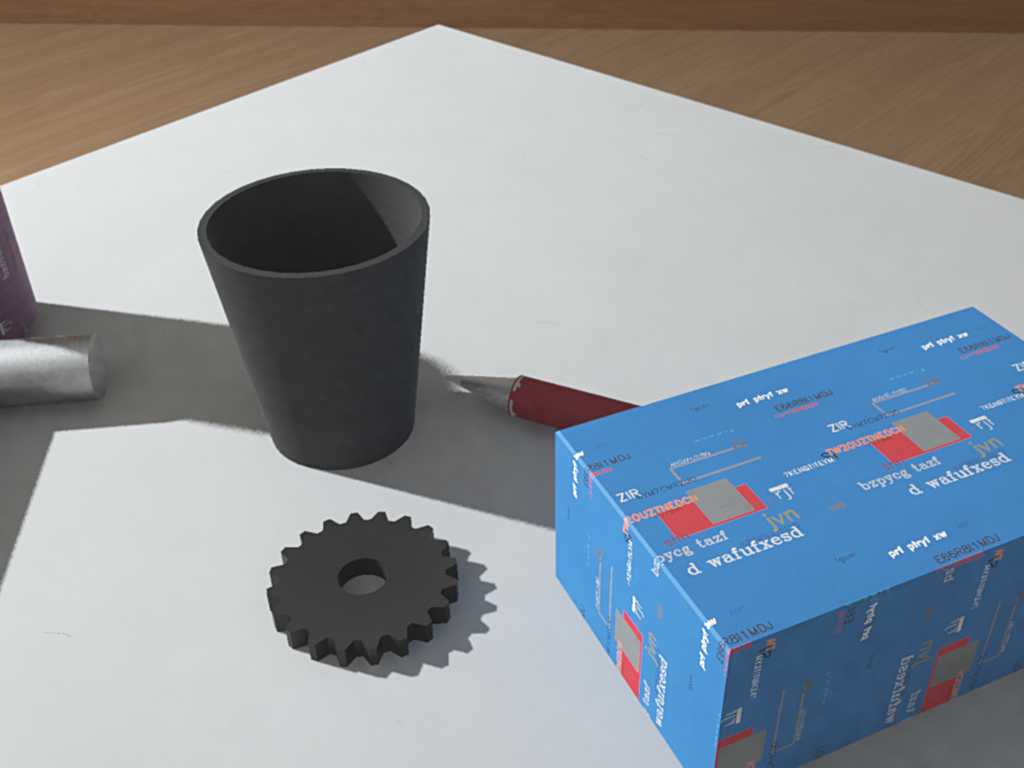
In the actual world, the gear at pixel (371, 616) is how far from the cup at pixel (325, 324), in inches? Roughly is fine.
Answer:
roughly 4 in
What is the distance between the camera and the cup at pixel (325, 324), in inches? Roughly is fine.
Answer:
roughly 15 in
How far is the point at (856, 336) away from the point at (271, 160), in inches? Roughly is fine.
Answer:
roughly 13 in
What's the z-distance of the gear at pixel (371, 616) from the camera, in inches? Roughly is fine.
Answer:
roughly 14 in
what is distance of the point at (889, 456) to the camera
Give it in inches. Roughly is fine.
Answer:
roughly 13 in
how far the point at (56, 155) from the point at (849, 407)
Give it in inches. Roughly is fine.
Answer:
roughly 100 in
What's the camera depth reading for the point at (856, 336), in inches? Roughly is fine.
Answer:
roughly 19 in
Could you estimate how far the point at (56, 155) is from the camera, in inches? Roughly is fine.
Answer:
roughly 101 in
